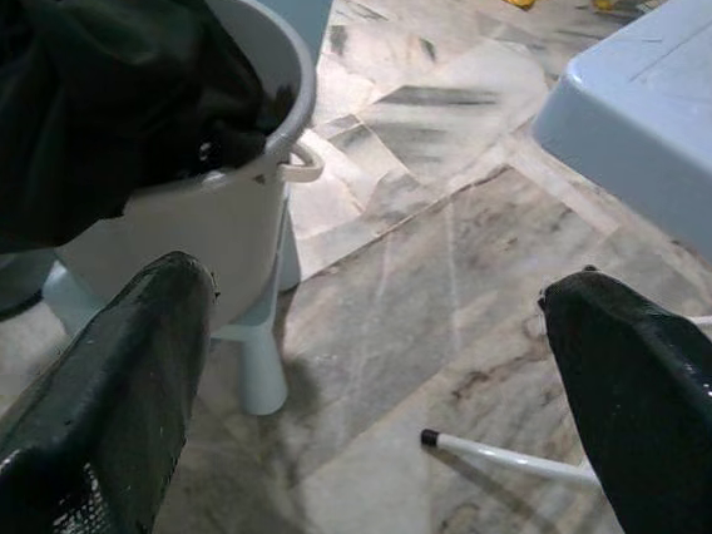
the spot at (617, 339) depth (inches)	3.0
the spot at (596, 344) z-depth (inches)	3.3
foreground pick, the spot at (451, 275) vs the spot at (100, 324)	spot at (100, 324)
